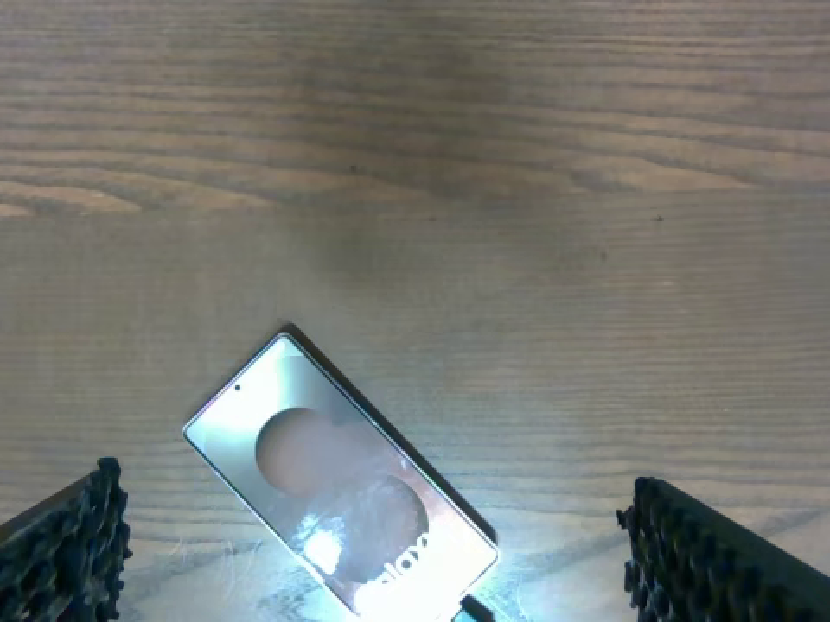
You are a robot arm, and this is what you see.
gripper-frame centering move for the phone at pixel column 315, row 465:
0.040 metres to the left; 0.134 metres down
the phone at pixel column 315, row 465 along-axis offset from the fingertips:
0.162 metres
